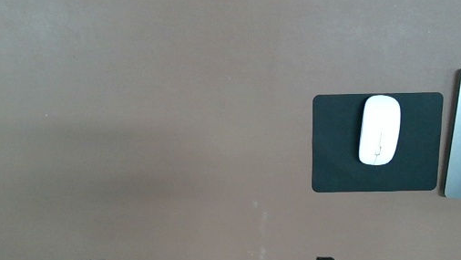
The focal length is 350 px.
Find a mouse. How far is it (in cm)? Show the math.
Location: (381, 119)
Edge pixels: (376, 164), (384, 95)
Span in pixels = √((384 − 376)² + (164 − 95)²) = 69 px
Actual span ≈ 11.1 cm
Depth = focal length × actual span ÷ span in pixels = 350 × 11.1 ÷ 69 = 56.3 cm
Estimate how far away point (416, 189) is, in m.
0.582
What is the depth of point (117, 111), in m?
0.573
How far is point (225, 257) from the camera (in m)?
0.613
